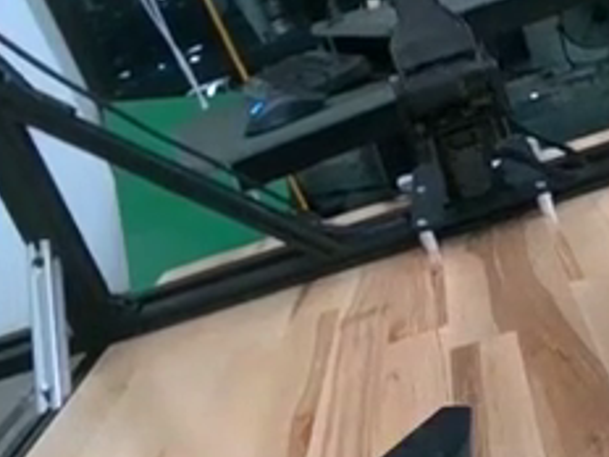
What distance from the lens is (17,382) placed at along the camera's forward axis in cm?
82.8

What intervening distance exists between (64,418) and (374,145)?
633 millimetres

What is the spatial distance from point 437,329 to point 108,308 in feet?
1.18

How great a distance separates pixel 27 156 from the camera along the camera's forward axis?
2.554 feet

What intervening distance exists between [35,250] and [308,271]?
22.9 cm

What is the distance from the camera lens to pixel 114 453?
0.60 m

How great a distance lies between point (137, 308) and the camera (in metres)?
0.85

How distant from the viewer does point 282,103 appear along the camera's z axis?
4.499 feet

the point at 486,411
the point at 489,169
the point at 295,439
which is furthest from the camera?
the point at 489,169

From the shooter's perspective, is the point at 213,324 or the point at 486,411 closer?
the point at 486,411

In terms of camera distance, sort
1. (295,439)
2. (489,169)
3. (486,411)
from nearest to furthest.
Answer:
(486,411) → (295,439) → (489,169)

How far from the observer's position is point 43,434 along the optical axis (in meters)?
0.69

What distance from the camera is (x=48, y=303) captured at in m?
0.79

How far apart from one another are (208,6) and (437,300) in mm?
3311

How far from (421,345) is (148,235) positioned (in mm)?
1798

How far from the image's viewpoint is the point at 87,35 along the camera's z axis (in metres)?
3.95

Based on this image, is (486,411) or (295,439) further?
(295,439)

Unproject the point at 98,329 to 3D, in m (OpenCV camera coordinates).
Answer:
(-0.180, 0.093, 0.832)

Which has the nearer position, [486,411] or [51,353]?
[486,411]

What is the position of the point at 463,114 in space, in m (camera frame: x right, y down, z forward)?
(0.135, -0.097, 0.722)

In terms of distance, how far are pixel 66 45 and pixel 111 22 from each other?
0.680ft

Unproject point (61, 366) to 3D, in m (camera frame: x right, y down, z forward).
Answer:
(-0.195, 0.116, 0.766)

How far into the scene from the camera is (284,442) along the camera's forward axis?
1.704 feet
